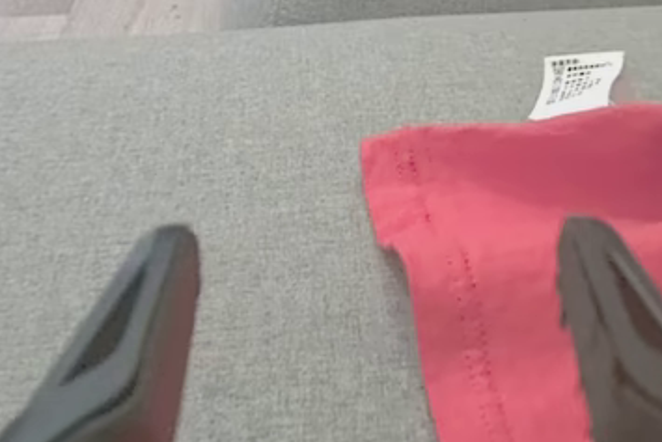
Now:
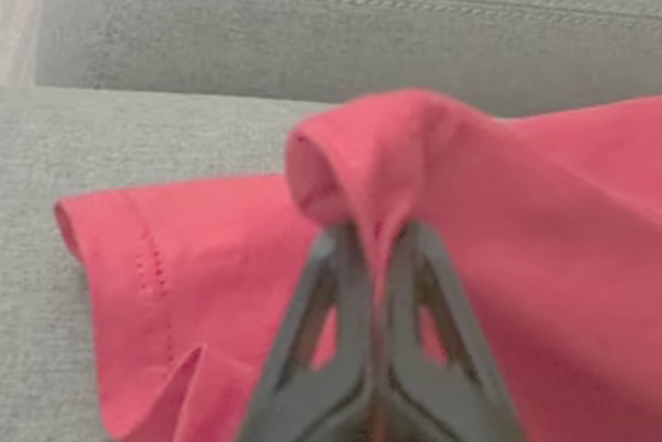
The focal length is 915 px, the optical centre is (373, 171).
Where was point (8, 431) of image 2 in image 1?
[274, 144]
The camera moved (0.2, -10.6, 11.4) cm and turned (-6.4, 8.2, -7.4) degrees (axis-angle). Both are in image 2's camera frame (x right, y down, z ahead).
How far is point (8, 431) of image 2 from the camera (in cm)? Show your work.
Match in image 1: (274, 144)
Lens distortion: small
With the camera's turn undone = (274, 144) rotated by (6.4, -8.2, 7.4) degrees = (148, 17)
Shift in y = 17 - 431 = -414 px
Pixels from centre = 17 - 171 = -154 px
Depth = (focal length × move down - pixels from centre × move ahead) / shift = (915 × (-10.6) - (-154) × 11.4) / (-414) = (-9699 - (-1755.6)) / (-414) = -7943.4 / (-414) = 19.2 cm
